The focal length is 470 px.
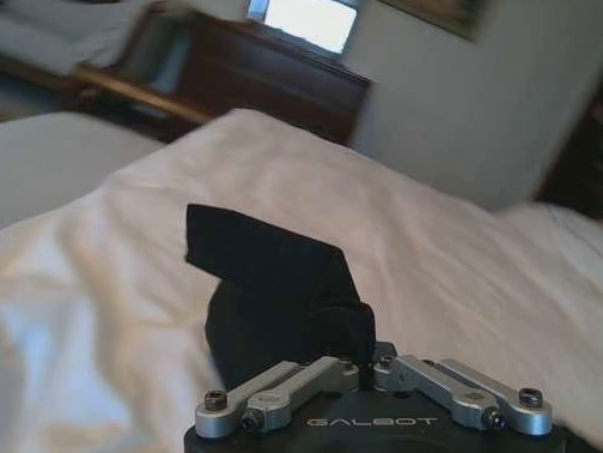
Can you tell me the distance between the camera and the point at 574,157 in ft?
11.051

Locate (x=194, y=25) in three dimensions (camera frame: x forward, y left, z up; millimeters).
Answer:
(2883, 632, 1189)

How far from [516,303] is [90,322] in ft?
2.136

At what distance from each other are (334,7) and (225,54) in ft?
2.887

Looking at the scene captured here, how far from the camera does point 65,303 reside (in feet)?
1.169

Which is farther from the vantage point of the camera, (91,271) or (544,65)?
(544,65)

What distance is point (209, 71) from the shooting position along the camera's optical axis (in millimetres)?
2964

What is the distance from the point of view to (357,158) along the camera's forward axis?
144.2 centimetres

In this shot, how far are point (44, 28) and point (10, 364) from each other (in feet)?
11.707

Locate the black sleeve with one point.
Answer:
[276, 291]

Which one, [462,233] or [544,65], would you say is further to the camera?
[544,65]

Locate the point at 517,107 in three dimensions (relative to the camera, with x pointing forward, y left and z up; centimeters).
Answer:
(344.0, -160.9, 88.7)

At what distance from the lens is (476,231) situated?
1.169 metres

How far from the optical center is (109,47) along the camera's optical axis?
272.6 cm

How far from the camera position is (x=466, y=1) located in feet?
10.570

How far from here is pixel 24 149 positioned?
1.101 metres

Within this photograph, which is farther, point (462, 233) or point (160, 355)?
point (462, 233)

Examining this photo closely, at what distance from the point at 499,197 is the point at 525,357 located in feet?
11.026
